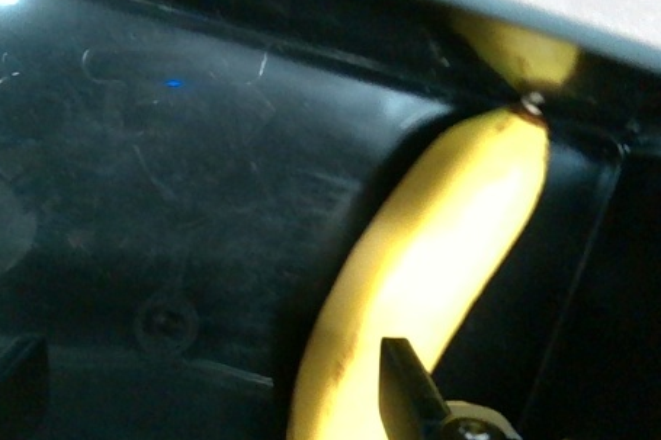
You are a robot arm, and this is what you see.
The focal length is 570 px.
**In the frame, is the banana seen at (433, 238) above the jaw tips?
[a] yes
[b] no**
[a]

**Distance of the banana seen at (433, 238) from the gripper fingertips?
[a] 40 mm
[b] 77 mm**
[b]

